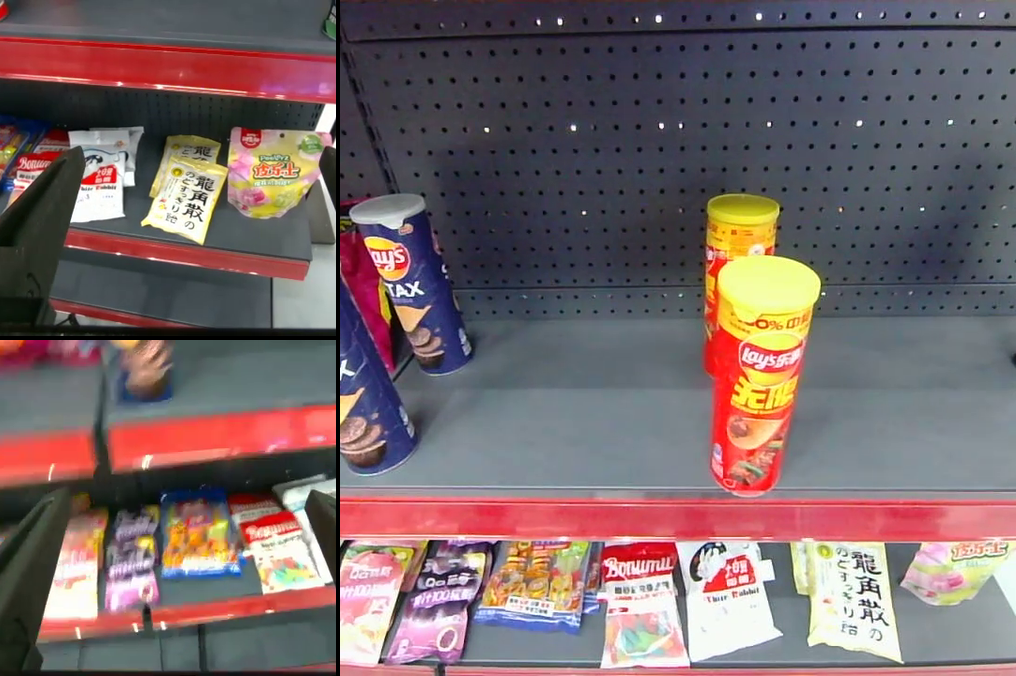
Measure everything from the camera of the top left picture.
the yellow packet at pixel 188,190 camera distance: 65.0 cm
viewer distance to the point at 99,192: 65.1 cm
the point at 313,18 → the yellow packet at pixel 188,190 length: 41.8 cm
